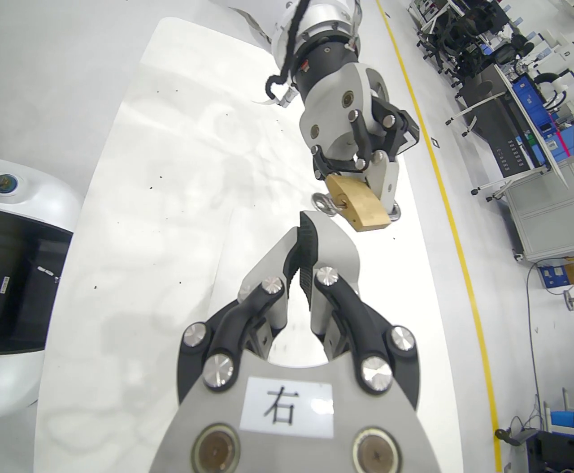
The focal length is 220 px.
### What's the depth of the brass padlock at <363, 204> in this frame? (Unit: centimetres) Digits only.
14.3

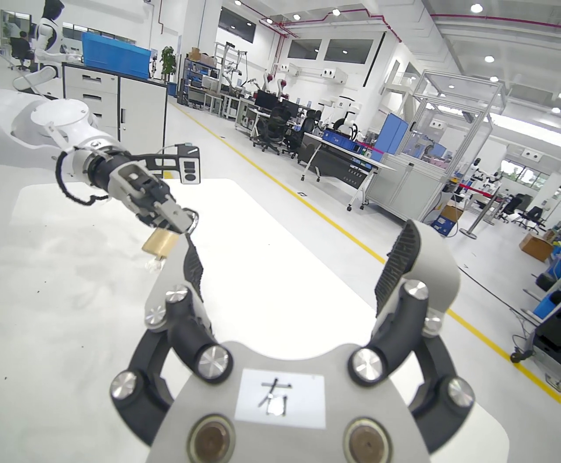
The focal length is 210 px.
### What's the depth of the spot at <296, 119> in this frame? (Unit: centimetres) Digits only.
571.7

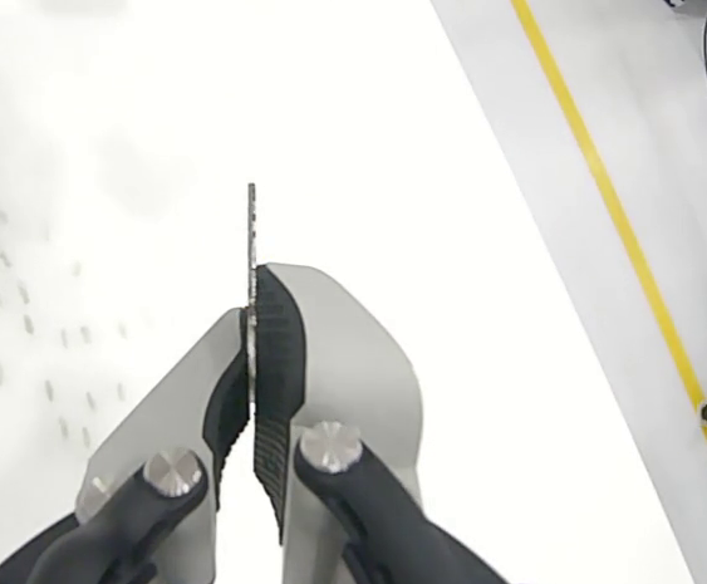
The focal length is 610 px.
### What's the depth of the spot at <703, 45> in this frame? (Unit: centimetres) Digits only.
313.0

